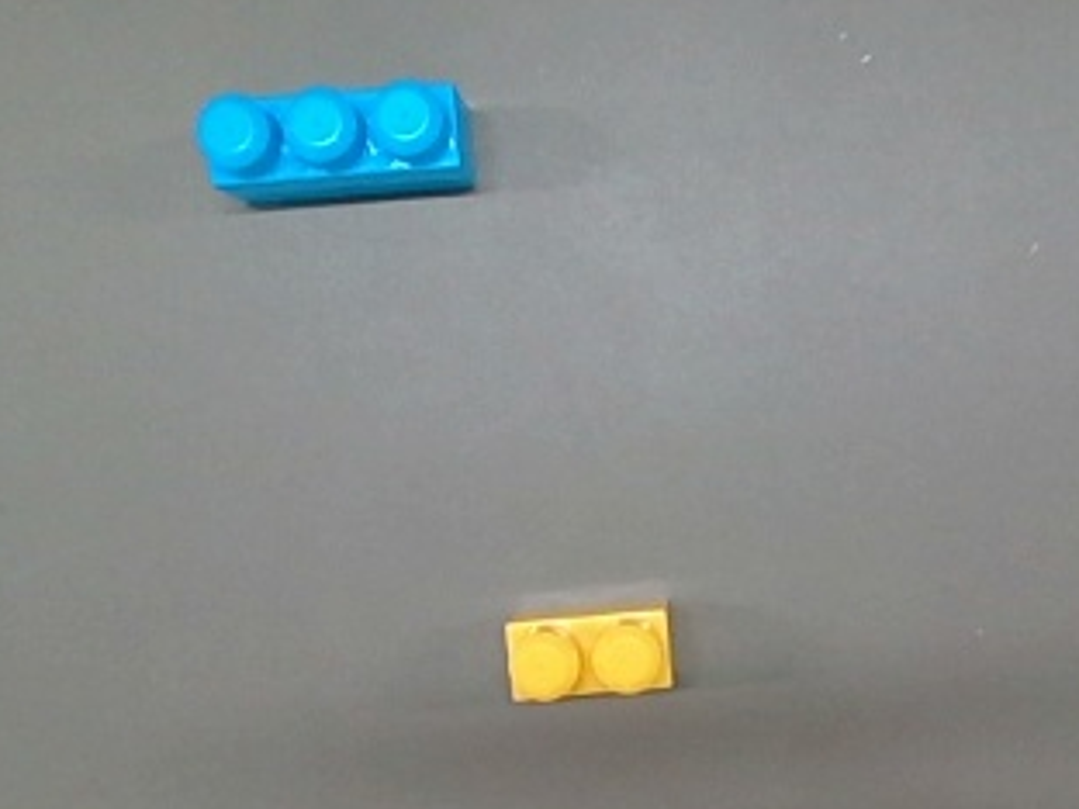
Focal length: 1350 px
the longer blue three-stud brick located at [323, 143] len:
3.7 inches
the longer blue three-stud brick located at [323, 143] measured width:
1.7 inches
